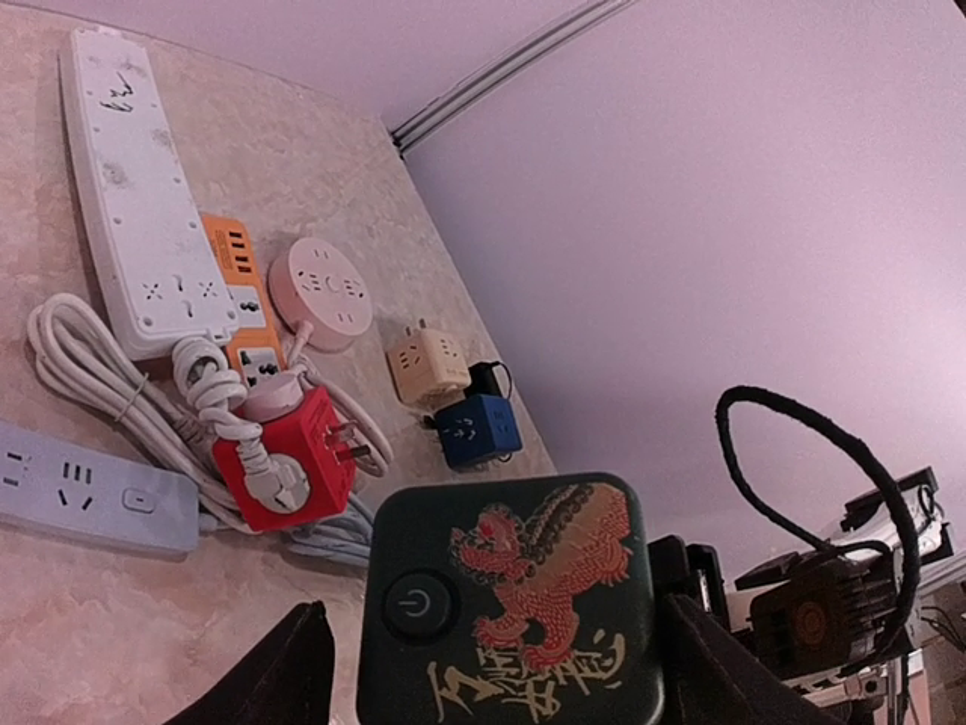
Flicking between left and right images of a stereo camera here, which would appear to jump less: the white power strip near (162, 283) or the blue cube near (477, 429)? the blue cube
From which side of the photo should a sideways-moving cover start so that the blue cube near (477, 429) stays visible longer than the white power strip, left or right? left
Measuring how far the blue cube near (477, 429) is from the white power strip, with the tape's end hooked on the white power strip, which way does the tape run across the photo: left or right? right
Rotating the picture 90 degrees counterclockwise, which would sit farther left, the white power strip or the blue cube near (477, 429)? the white power strip
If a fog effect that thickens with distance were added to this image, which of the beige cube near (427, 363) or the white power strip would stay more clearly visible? the white power strip
